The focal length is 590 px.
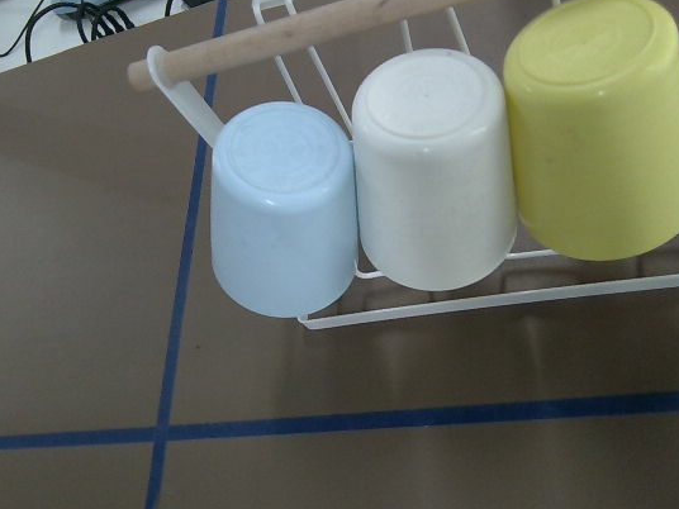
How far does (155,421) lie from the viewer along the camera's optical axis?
0.390 metres

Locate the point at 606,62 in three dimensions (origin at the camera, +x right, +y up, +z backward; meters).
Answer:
(0.088, 0.064, -0.195)

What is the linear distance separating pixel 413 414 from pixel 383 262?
0.113 meters

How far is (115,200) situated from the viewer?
49.5cm

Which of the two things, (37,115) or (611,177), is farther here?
(37,115)

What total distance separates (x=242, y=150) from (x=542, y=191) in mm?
119

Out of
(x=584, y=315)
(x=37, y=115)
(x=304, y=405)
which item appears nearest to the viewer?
(x=584, y=315)

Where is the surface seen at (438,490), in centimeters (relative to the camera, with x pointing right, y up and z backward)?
(5.3, -12.6, -30.9)

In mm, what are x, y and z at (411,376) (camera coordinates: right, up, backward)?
(42, -71, -340)

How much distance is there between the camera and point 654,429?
28.4 centimetres

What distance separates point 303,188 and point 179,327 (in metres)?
0.228

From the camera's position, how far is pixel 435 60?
22.5cm

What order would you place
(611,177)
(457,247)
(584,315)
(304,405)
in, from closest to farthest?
(611,177) < (457,247) < (584,315) < (304,405)

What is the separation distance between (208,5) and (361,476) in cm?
45.3

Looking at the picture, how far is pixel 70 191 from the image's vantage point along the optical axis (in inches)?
20.51

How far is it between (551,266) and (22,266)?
42.8 centimetres

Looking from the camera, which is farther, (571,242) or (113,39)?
(113,39)

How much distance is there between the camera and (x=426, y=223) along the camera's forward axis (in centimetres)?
23.0

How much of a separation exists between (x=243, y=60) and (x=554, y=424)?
9.22 inches

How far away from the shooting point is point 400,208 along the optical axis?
0.228 meters

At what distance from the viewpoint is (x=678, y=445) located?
27.8 centimetres

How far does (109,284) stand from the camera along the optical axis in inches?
18.01

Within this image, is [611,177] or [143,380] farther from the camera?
[143,380]
